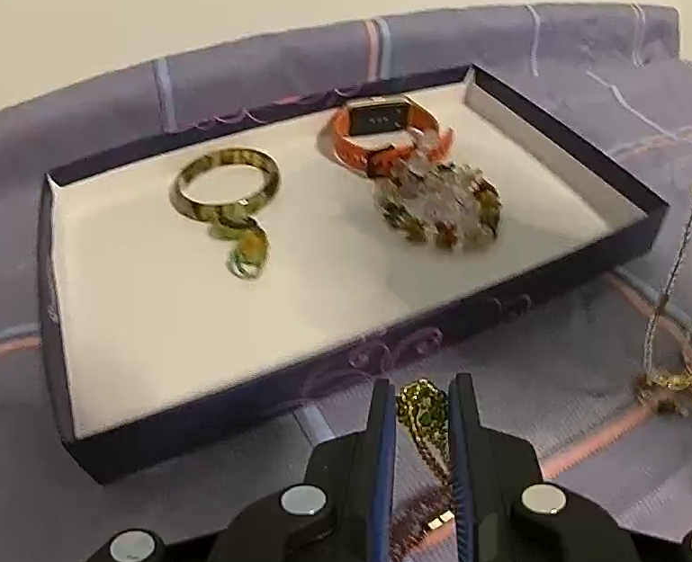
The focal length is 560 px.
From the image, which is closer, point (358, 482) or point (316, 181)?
point (358, 482)

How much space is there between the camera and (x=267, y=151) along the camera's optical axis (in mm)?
339

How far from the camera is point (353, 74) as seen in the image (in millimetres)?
416

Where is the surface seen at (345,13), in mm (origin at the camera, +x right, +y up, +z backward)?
(-5, 214, -406)

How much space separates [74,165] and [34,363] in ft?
0.410

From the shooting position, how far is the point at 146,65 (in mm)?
359

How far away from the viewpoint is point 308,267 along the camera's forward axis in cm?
27.0

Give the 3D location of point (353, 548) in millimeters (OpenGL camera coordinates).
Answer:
(0, -39, -74)

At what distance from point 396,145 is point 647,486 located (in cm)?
25.0

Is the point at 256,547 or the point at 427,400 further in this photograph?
the point at 427,400

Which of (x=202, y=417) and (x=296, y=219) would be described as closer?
(x=202, y=417)

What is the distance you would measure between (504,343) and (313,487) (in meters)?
0.169

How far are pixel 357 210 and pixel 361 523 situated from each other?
0.233 meters

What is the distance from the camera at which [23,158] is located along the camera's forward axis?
33.8 centimetres

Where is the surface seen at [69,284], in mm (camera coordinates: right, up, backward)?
(-145, -3, -263)

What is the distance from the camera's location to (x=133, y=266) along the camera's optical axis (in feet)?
0.891

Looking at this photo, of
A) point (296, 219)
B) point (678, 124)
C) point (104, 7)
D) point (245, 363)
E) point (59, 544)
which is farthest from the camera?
point (678, 124)

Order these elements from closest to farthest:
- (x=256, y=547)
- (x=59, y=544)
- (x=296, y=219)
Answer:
(x=256, y=547) < (x=59, y=544) < (x=296, y=219)

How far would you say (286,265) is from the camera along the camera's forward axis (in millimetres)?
271

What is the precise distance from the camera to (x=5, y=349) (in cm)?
23.3

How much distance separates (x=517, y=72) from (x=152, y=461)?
0.457 m

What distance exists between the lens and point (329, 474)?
9.2 centimetres

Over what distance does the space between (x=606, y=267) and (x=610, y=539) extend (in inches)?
8.63
